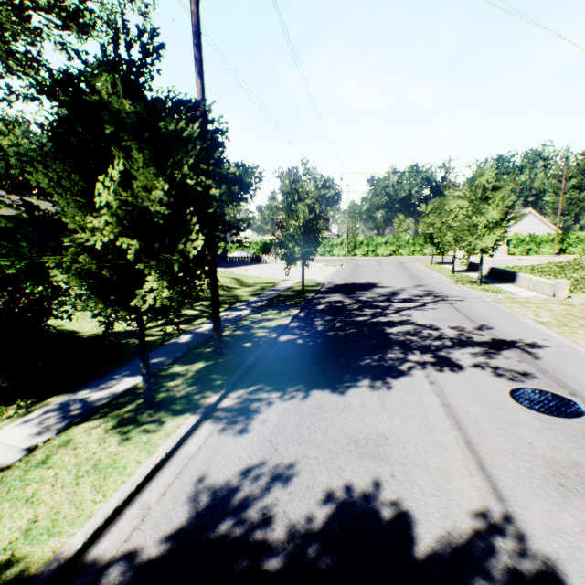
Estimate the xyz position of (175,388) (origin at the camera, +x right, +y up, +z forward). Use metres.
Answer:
(-2.59, -2.11, 6.45)

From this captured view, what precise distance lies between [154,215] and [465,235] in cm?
1863

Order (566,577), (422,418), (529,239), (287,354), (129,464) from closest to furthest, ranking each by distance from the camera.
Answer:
(566,577) → (129,464) → (422,418) → (287,354) → (529,239)

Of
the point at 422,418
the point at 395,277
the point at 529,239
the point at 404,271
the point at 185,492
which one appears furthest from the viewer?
the point at 529,239

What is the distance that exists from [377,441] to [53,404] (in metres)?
6.32

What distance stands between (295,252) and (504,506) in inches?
530

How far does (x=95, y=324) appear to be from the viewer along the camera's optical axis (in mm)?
11016

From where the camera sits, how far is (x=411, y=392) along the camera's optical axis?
6.23 meters

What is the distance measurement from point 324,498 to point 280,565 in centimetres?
93

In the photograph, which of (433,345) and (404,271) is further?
(404,271)

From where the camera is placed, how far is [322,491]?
3854 millimetres

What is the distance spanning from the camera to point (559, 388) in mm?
6238

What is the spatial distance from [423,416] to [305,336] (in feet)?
16.6

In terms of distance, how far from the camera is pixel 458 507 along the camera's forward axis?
3.58m

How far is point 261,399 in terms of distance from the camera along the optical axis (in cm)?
611

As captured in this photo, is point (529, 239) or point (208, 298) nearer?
point (208, 298)

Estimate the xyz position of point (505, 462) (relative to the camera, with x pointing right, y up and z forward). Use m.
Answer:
(3.12, -2.48, 4.28)

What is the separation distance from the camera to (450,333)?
9.97m

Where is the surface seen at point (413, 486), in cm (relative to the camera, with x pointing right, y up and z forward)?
(161, -258, 389)

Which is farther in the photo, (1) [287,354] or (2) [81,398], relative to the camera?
(1) [287,354]

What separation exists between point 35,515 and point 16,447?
181 cm

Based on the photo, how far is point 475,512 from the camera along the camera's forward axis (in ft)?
11.5

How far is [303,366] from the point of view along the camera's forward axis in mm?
7691
